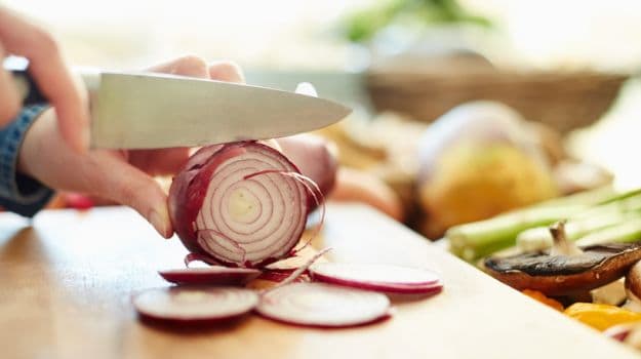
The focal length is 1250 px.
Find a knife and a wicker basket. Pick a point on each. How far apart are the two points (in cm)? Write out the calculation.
Knife: at (187, 111), depth ≈ 71.3 cm
Wicker basket: at (498, 86), depth ≈ 153.1 cm
Gap in the image plane ≈ 30.5 cm
Depth gap = 153.1 - 71.3 = 81.8 cm
Straight-line distance = √(gap in the image plane² + depth gap²) = √(30.5² + 81.8²) = 87.3 cm
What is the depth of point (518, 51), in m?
1.771
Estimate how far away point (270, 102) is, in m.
0.722
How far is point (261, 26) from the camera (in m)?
1.654
